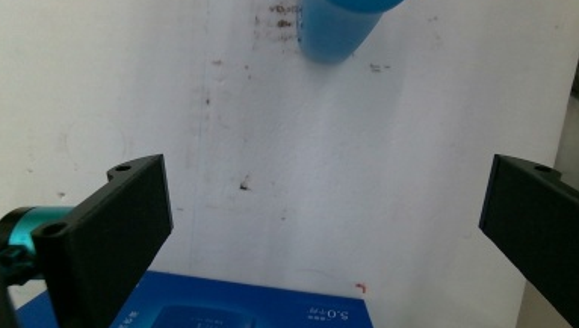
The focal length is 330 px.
- depth reading for pixel 419,65: 26.0 centimetres.
- 3D distance between pixel 431,306 and pixel 86,322: 29.8 centimetres.
- pixel 431,306 camera range: 29.1 centimetres.
- pixel 86,322 depth estimate: 6.4 centimetres.
- camera-to-pixel 457,316 distance: 29.3 centimetres.
- pixel 183,167 distance from viewpoint: 27.4 centimetres.
- distance from camera to pixel 463,111: 26.5 centimetres.
